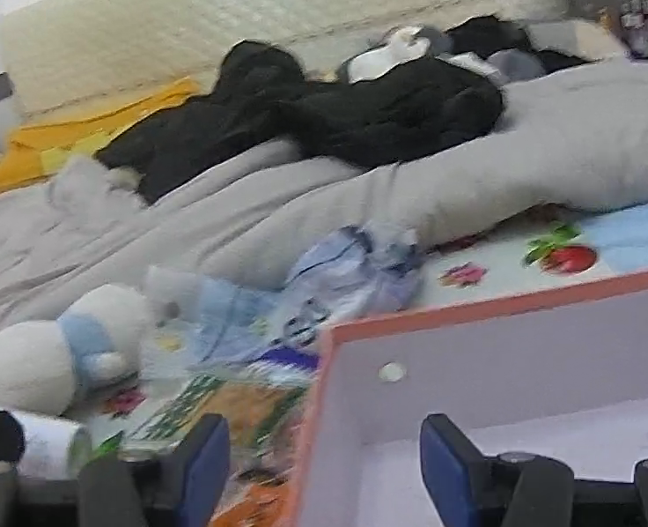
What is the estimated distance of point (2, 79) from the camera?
2041 mm

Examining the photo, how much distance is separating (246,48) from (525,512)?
53.02 inches

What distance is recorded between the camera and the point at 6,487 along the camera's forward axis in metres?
0.078

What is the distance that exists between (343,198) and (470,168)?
0.162 meters

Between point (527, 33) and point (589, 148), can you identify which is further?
point (527, 33)

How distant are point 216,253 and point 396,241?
0.711 feet

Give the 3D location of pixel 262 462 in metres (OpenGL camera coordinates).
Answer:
(-0.046, -0.150, -0.477)

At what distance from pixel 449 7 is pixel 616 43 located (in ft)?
1.826

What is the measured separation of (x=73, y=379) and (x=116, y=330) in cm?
6.9

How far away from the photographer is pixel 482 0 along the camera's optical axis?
1.846 metres

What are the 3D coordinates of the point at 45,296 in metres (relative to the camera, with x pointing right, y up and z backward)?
(-0.353, -0.041, -0.778)

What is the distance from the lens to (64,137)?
5.919 ft

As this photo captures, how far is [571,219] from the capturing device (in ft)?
2.566

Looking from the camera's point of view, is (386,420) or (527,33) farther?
(527,33)

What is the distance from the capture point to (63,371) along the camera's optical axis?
2.014ft

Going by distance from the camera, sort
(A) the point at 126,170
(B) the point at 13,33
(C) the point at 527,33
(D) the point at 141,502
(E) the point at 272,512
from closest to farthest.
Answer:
(D) the point at 141,502
(E) the point at 272,512
(A) the point at 126,170
(C) the point at 527,33
(B) the point at 13,33

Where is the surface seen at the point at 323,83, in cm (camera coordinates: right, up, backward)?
(-0.1, 36.9, -130.7)

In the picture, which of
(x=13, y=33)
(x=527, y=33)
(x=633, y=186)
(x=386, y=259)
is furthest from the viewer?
(x=13, y=33)

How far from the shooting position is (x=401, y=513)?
446 mm

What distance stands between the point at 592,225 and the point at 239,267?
430mm

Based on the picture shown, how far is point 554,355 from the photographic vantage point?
1.533ft

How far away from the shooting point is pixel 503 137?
33.11 inches

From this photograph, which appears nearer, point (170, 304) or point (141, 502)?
point (141, 502)
